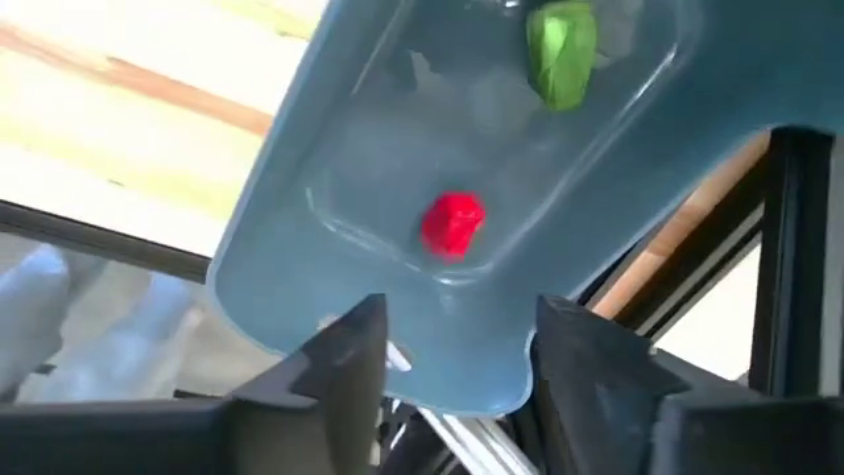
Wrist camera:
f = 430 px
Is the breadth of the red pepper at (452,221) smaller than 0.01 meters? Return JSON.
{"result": false}
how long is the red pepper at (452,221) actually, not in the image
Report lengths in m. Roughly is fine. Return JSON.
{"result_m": 0.04}
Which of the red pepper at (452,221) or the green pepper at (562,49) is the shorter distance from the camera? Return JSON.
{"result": "green pepper"}
